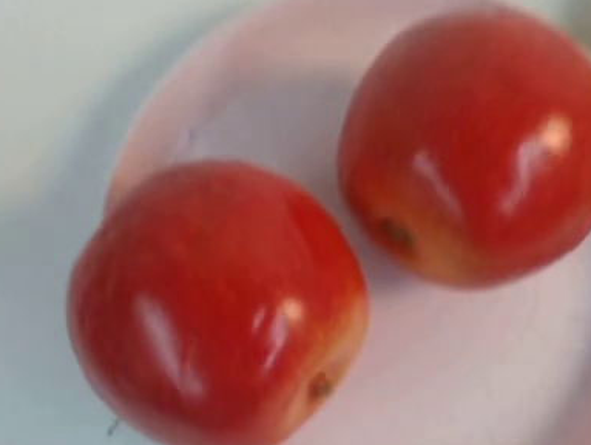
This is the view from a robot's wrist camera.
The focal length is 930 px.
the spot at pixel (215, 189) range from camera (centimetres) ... 25.1
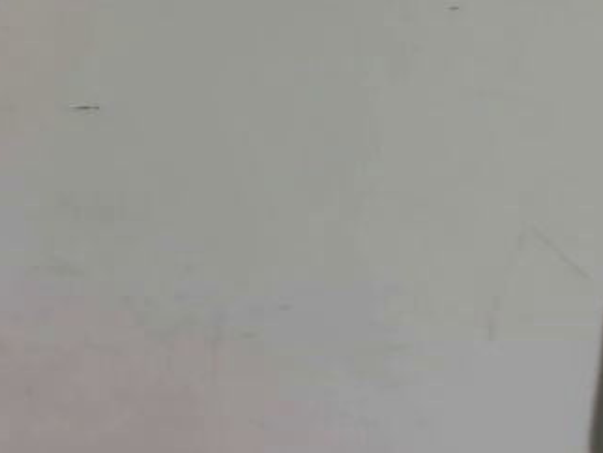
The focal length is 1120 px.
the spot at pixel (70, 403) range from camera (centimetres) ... 26.4
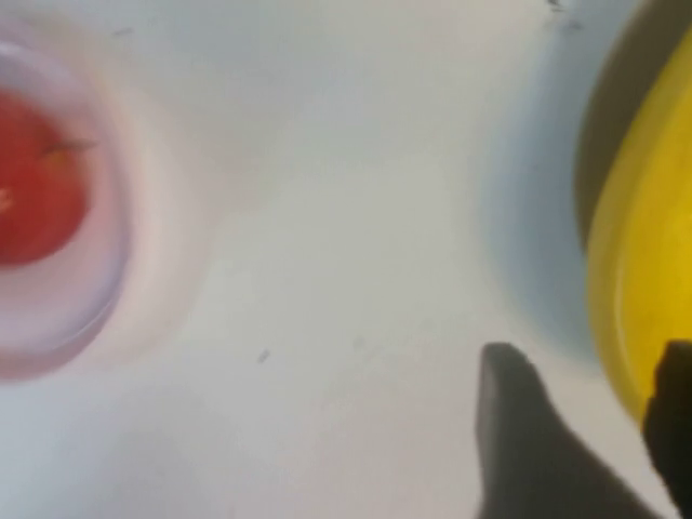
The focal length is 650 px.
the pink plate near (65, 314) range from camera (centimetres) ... 31.5
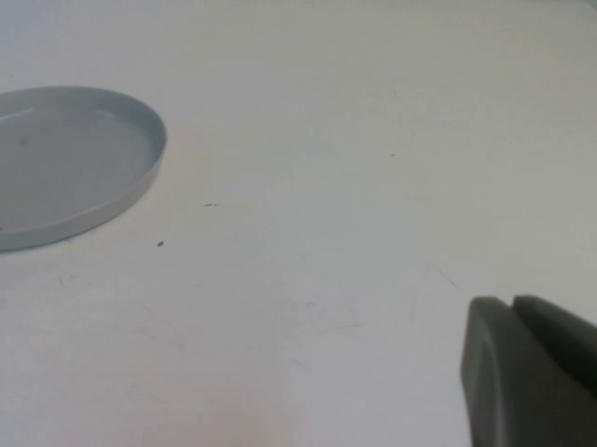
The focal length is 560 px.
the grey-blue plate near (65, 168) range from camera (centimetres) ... 36.4
